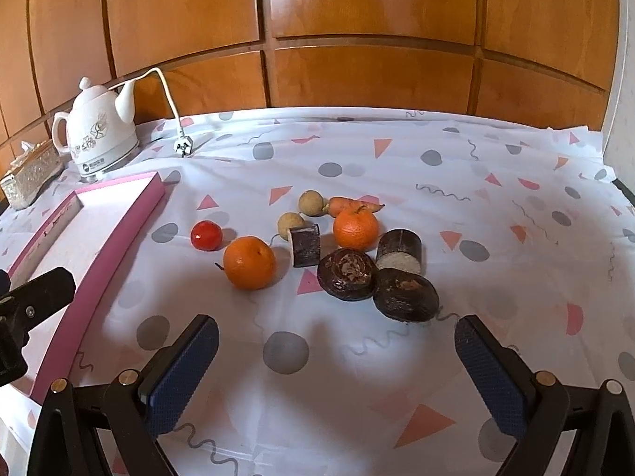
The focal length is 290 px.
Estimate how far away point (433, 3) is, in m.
0.36
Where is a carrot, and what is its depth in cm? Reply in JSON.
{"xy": [335, 201], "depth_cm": 27.7}
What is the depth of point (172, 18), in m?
0.38
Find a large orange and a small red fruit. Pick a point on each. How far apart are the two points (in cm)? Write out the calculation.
Large orange: at (247, 259), depth ~ 19.8 cm
Small red fruit: at (205, 236), depth ~ 23.3 cm
Difference across the image ~ 5.2 cm
Depth difference = 23.3 - 19.8 = 3.5 cm
Total distance = sqrt(difference across the image**2 + depth difference**2) = sqrt(5.2**2 + 3.5**2) = 6.3 cm
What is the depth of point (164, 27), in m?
0.38
